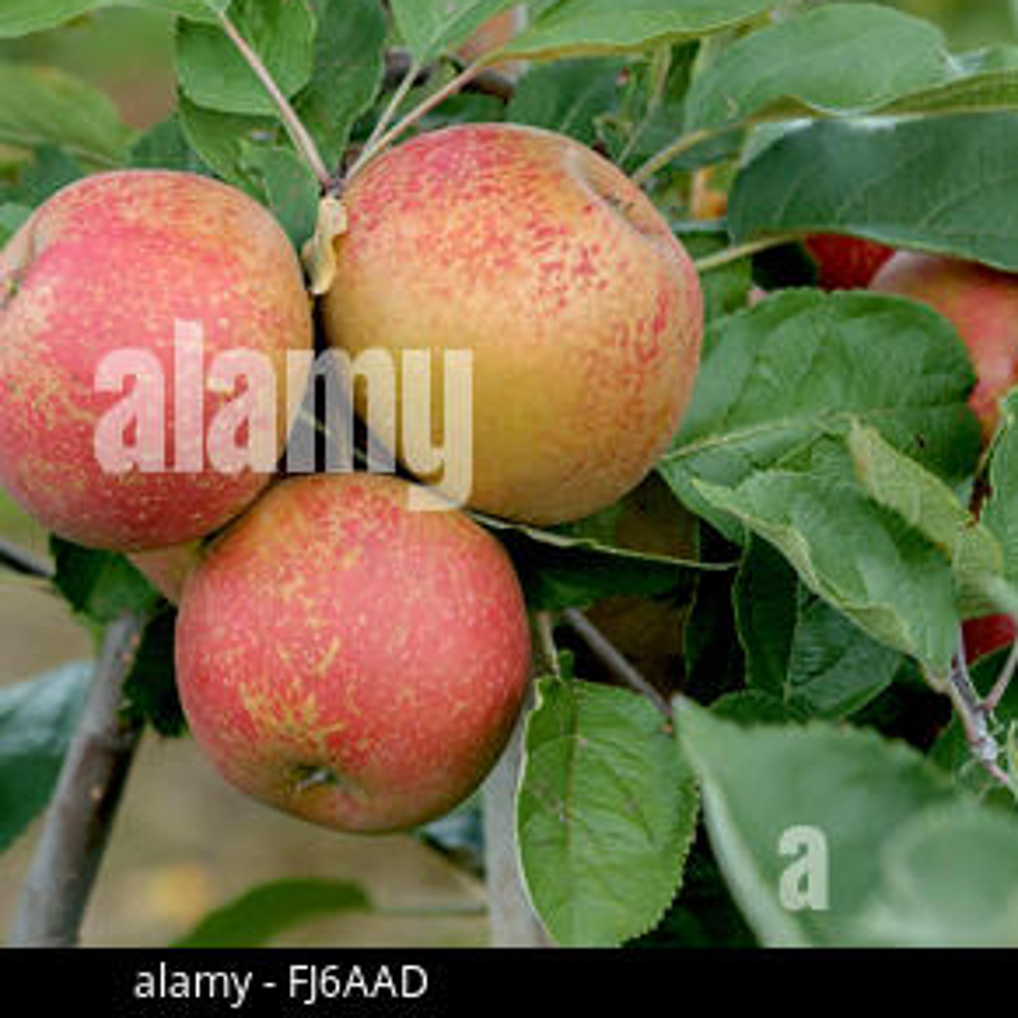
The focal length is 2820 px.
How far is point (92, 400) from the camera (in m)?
0.519
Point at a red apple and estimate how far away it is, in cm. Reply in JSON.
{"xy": [355, 652], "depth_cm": 52.9}
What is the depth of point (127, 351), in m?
0.517
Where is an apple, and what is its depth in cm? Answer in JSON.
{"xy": [522, 309], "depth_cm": 52.4}
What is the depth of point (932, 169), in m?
0.606
